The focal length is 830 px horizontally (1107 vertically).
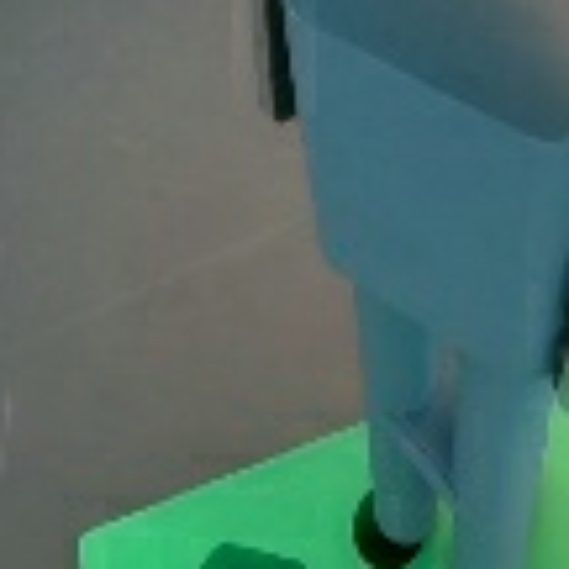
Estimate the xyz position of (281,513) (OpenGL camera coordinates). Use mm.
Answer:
(-1, -53, -253)

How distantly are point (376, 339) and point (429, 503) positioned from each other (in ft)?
0.160

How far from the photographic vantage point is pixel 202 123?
0.418m

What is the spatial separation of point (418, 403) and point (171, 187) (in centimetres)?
23.5

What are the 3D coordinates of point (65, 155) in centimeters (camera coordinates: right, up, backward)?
(-10.6, 4.7, -42.6)

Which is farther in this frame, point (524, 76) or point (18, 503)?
point (18, 503)

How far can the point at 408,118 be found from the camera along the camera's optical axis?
0.118 m

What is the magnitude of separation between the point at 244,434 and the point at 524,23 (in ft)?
0.748

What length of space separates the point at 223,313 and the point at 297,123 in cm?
8.8

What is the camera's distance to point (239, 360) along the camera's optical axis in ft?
1.137

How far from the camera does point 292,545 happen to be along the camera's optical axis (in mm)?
247

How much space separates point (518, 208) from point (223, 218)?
0.914 ft

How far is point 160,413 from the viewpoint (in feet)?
1.122

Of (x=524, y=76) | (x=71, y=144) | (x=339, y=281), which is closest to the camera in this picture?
(x=524, y=76)

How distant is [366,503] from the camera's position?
25.1cm

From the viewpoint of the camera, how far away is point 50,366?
365 mm

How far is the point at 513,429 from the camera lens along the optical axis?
15.7 centimetres

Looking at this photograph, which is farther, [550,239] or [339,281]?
[339,281]

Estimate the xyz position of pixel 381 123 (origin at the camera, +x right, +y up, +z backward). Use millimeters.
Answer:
(14, 17, -121)

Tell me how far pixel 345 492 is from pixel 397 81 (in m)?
0.153

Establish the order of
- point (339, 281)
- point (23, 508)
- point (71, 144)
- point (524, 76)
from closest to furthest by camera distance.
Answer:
point (524, 76) < point (23, 508) < point (339, 281) < point (71, 144)

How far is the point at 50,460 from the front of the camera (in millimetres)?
341

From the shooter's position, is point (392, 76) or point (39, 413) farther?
point (39, 413)
